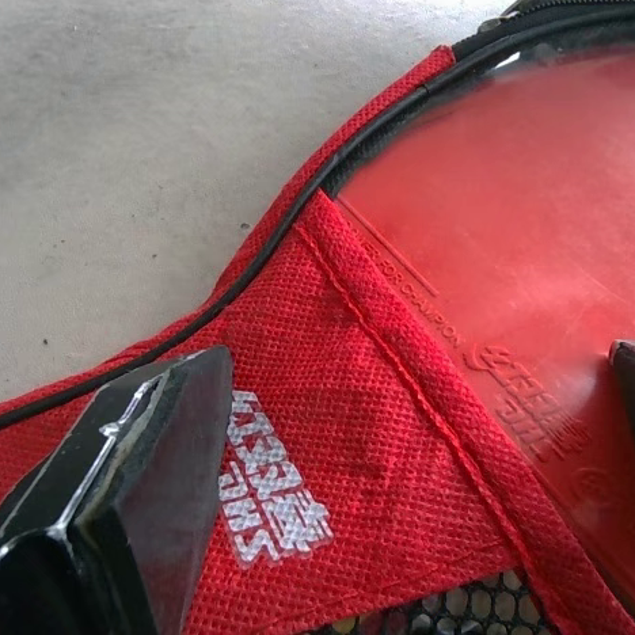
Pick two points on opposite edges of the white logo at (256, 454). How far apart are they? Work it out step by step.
True size ≈ 3.0 cm
Edge pixels: (237, 391), (288, 555)
Size in pixels = √((288 - 237)² + (555 - 391)²) = 172 px
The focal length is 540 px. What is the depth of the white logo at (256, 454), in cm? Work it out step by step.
Distance = focal length · true size / size in pixels = 540 · 3.0 / 172 = 9.4 cm
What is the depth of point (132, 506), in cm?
5.9
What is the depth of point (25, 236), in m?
0.129
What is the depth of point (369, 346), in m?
0.100
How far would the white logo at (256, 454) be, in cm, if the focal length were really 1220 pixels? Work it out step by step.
Distance = focal length · true size / size in pixels = 1220 · 3.0 / 172 = 21.3 cm
